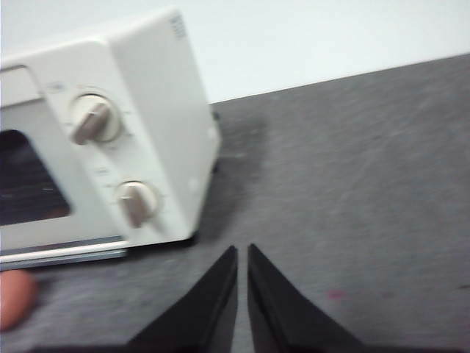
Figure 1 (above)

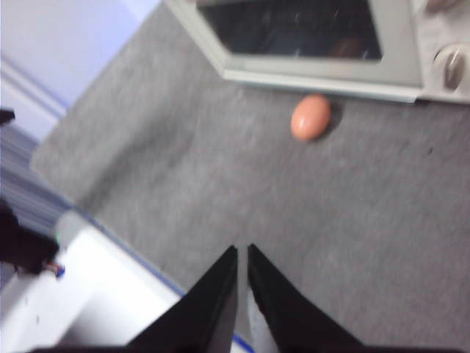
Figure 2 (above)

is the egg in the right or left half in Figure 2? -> right
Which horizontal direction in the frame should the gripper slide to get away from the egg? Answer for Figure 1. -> right
